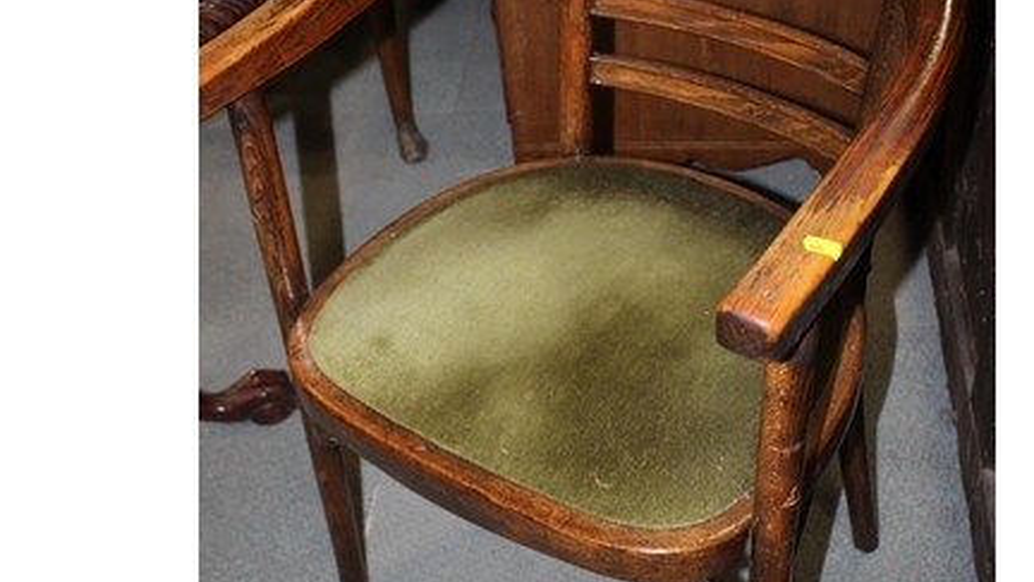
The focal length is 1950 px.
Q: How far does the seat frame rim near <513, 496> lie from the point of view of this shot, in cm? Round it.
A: About 161cm.
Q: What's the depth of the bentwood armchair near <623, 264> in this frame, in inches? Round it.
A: 70in or so.
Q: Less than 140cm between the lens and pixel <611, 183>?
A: nope
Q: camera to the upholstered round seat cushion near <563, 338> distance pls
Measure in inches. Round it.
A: 67in, roughly.
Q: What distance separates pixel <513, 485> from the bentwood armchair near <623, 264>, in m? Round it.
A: Roughly 0.26m in a straight line.
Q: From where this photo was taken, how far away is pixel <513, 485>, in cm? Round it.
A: It's about 161cm away.
